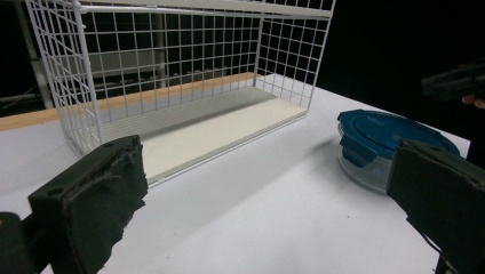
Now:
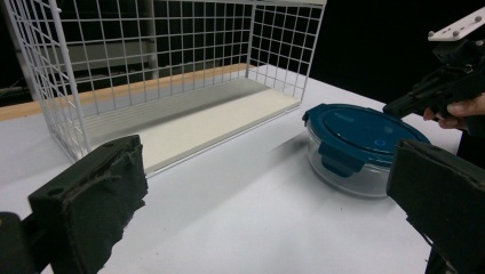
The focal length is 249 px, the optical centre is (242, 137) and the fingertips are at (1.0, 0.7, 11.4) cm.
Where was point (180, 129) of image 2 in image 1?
[189, 137]
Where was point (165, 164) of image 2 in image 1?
[174, 171]
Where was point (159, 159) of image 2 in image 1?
[169, 166]
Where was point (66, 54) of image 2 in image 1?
[88, 65]
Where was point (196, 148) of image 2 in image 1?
[205, 155]
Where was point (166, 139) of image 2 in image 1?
[176, 146]
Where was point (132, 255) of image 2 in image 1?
[144, 258]
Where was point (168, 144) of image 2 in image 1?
[178, 151]
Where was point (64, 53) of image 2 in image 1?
[86, 63]
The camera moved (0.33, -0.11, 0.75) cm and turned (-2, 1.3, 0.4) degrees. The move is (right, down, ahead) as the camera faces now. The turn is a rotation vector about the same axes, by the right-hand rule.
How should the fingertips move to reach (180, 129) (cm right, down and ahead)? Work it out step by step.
Same point in image 1: (189, 137)
Lens distortion: small
Corrected for the turn = (189, 137) rotated by (2, -1.3, -0.4) degrees = (183, 129)
Parallax in x = 183 - 180 = 3 px, too small to triangulate
Depth by eye ≈ 36.2 cm
Right of the camera = (x - centre x) * depth / focal length = (180 - 242) * 36.2 / 249 = -9.0 cm
Down from the camera = (y - centre y) * depth / focal length = (129 - 137) * 36.2 / 249 = -1.2 cm
Offset = (right, down, depth) - fingertips = (-9.0, -1.2, 36.2) - (1.0, 0.7, 11.4) = (-10.0, -1.9, 24.8) cm
If I closed now, would that point be between the fingertips? no
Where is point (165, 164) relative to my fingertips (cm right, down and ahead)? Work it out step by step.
Same point in image 1: (174, 171)
Lens distortion: small
Corrected for the turn = (174, 171) rotated by (2, -1.3, -0.4) degrees = (168, 163)
Parallax in x = 168 - 165 = 3 px, too small to triangulate
Depth by eye ≈ 30.3 cm
Right of the camera = (x - centre x) * depth / focal length = (165 - 242) * 30.3 / 249 = -9.4 cm
Down from the camera = (y - centre y) * depth / focal length = (164 - 137) * 30.3 / 249 = 3.3 cm
Offset = (right, down, depth) - fingertips = (-9.4, 3.3, 30.3) - (1.0, 0.7, 11.4) = (-10.4, 2.6, 18.9) cm
If I closed now, would that point be between the fingertips? no
